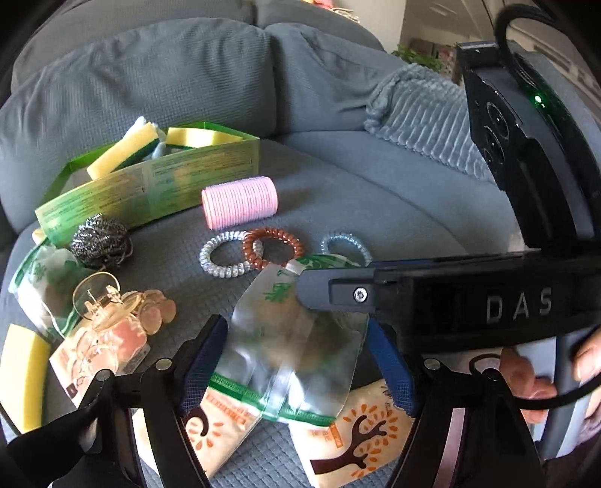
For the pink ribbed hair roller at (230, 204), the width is 4.2 centimeters.
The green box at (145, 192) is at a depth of 19.2 centimeters.
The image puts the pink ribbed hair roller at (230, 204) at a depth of 19.9 centimeters.
